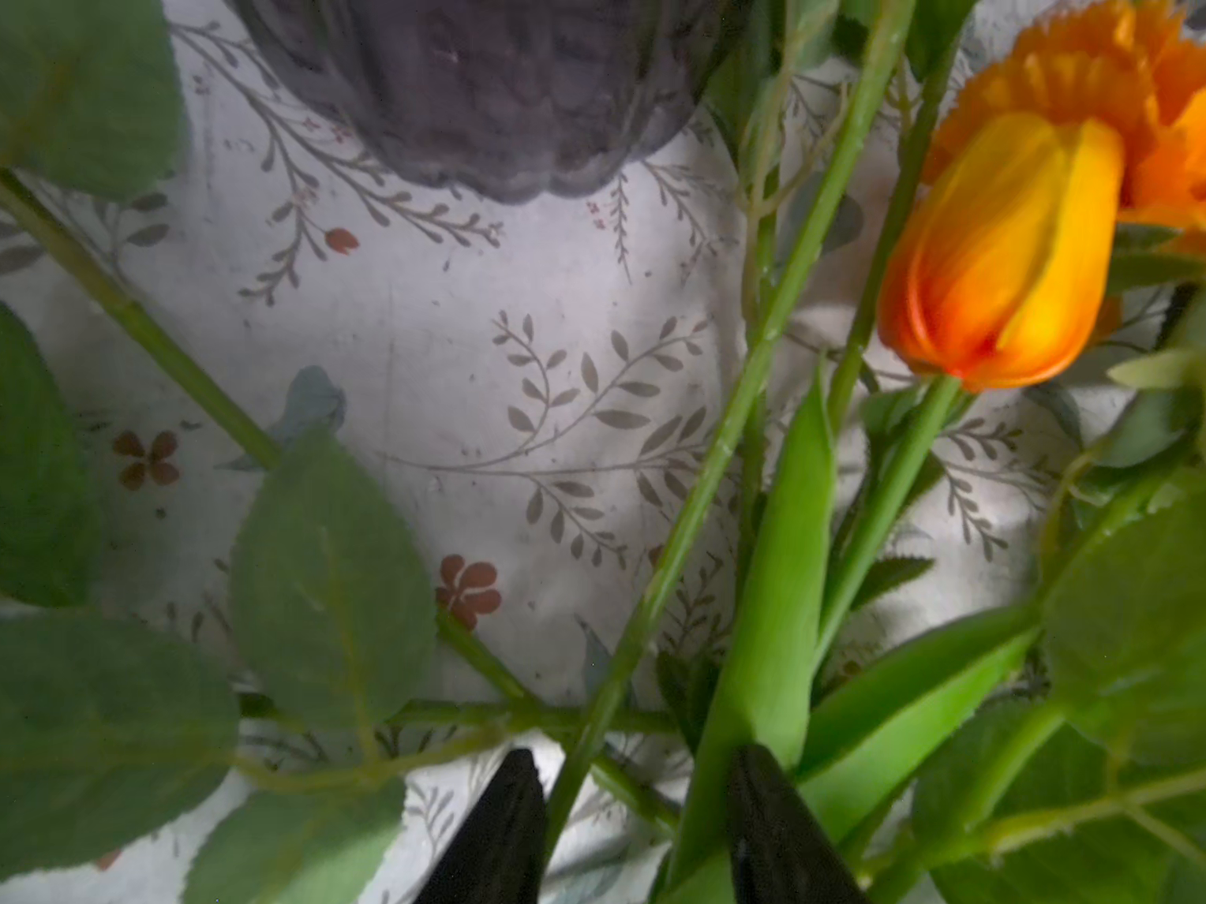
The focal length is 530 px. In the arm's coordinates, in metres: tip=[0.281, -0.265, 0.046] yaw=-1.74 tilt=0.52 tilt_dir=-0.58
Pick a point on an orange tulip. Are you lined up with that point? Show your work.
Orange tulip: pixel (990, 297)
Where the gripper would land: (599, 697)
Gap right in the image ~ 0.055 m
Gap up in the image ~ 0.076 m
Image right, in the arm's axes = (cos(yaw), sin(yaw)) = (cos(-1.74), sin(-1.74)) = (-0.168, -0.986)
Image up, in the arm's axes = (-sin(yaw), cos(yaw)) = (0.986, -0.168)
Move = gap right * image right + gap up * image up = 0.055 * (-0.168, -0.986) + 0.076 * (0.986, -0.168) = (0.066, -0.067) m
Target = tip + move = (0.281, -0.265) + (0.066, -0.067) = (0.347, -0.332) m
Distance to move = sqrt(0.066**2 + (-0.067)**2) = 0.094 m
Lined up (within 0.02 m)? 0.094 >= 0.02, so no
